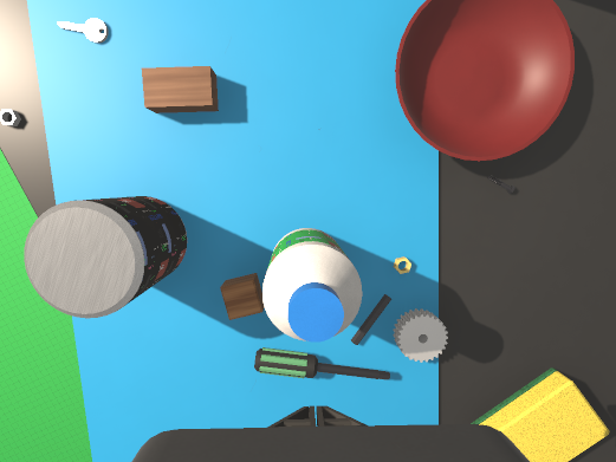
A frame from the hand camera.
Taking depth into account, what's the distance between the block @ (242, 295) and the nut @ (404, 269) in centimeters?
around 14.2 centimeters
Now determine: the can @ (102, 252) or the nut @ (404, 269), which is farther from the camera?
the nut
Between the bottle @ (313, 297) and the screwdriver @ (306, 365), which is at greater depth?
the screwdriver
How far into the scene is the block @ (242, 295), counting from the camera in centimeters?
around 32.8 centimeters
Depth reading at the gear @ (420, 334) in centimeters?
around 34.9 centimeters
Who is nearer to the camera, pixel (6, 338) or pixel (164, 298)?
pixel (164, 298)
